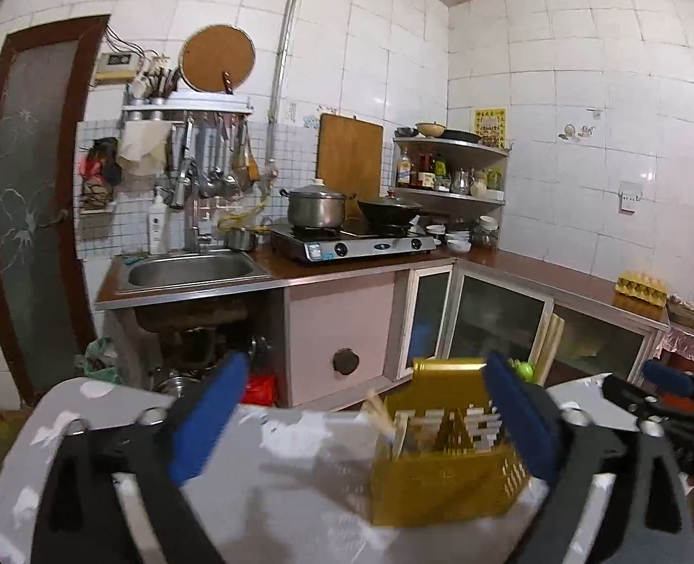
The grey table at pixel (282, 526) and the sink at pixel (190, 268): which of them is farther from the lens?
sink
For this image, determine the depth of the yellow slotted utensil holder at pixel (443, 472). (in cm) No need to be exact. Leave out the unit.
21
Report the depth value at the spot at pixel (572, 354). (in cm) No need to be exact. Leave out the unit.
107
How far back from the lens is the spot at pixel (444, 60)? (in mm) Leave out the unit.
1835
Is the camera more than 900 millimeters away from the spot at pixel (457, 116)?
yes
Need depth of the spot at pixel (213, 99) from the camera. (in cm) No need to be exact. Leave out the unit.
109
